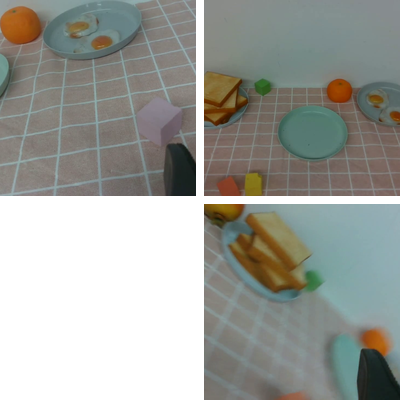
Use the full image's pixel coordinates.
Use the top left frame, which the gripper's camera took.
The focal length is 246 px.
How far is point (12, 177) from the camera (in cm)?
28.0
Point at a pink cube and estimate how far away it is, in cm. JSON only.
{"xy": [159, 121], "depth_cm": 24.9}
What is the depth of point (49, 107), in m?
0.350
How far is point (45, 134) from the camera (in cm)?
31.7
